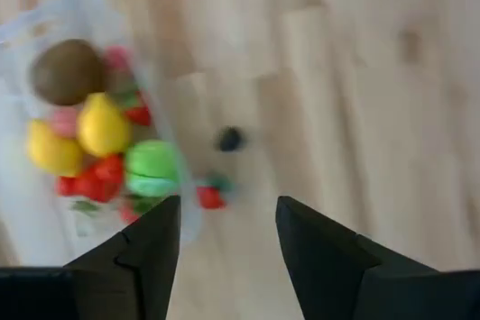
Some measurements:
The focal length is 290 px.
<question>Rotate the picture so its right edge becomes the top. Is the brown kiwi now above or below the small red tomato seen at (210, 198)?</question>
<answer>Below.</answer>
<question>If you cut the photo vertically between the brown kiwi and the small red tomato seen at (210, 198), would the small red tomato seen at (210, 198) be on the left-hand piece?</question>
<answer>No.</answer>
